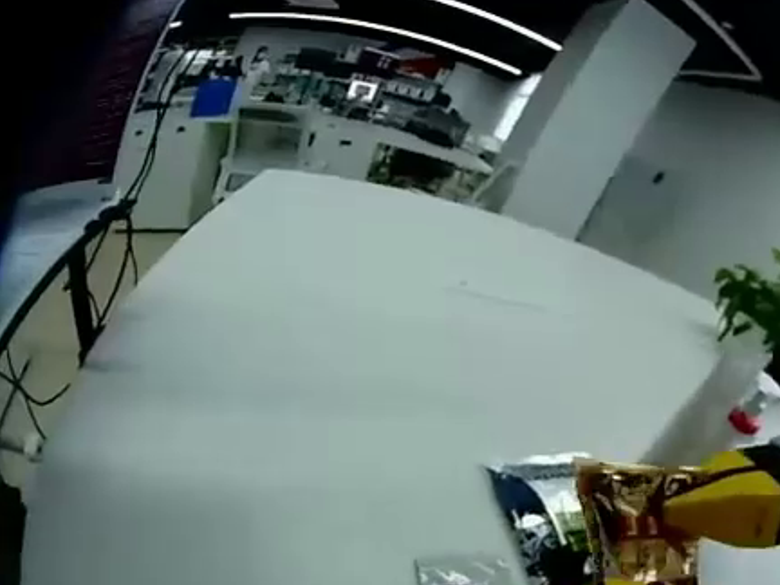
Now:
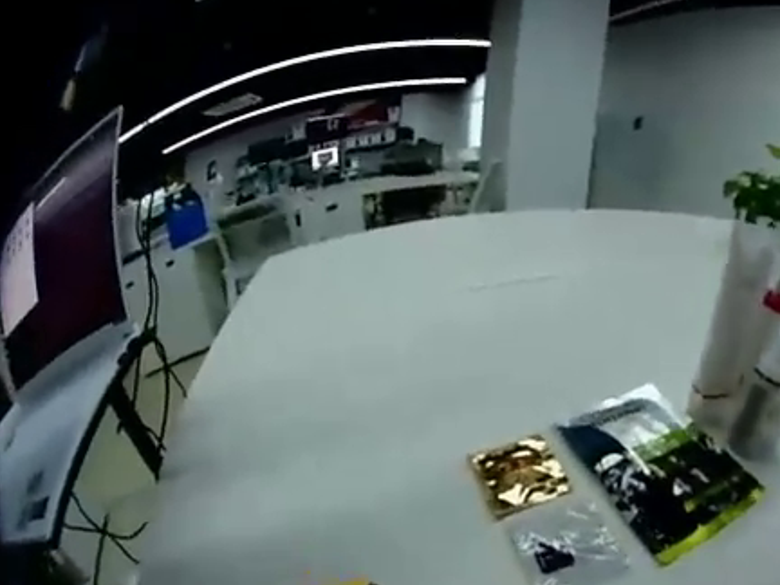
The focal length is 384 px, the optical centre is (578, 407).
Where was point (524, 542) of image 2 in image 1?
[428, 580]
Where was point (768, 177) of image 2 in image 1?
[762, 279]
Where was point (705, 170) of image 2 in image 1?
[702, 247]
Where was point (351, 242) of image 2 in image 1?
[354, 188]
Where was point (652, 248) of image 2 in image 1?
[628, 307]
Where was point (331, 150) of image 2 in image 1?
[370, 86]
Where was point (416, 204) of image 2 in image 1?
[421, 171]
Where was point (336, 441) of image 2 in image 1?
[265, 403]
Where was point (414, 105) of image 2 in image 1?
[463, 76]
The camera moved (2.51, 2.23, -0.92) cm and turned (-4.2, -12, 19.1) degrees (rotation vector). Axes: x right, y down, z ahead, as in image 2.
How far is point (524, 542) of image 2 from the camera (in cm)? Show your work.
In image 1: (428, 580)
Lens distortion: too large to triangulate
Depth by eye ≈ 24.1 cm
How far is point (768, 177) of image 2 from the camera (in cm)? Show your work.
In image 1: (762, 279)
Lens distortion: too large to triangulate
Depth by eye ≈ 82.5 cm
